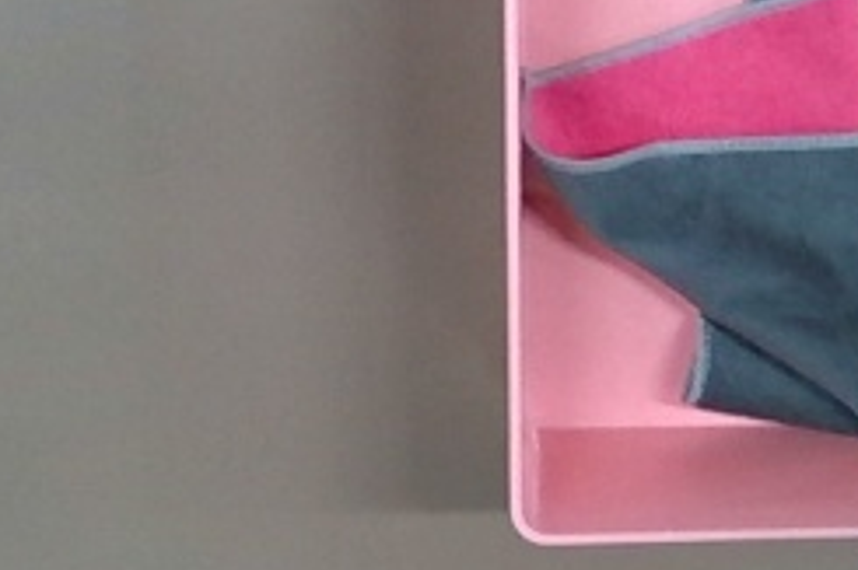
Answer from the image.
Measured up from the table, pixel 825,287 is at 1.5 cm.
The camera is 58.8 cm above the table.
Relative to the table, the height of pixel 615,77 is 0.0 cm.
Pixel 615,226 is 1.9 cm above the table.
